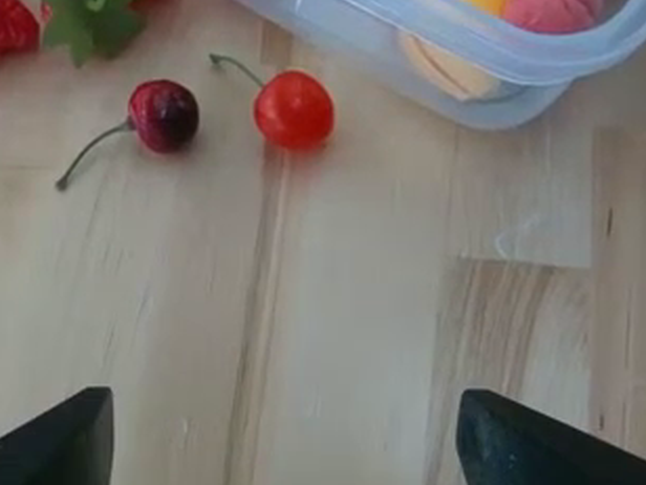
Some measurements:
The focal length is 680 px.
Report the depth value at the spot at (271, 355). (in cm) 20.5cm.
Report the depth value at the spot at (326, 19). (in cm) 24.9cm.
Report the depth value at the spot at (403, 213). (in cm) 22.2cm.
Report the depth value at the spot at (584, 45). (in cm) 16.7cm.
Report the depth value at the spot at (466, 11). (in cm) 17.3cm.
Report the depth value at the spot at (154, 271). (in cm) 21.5cm.
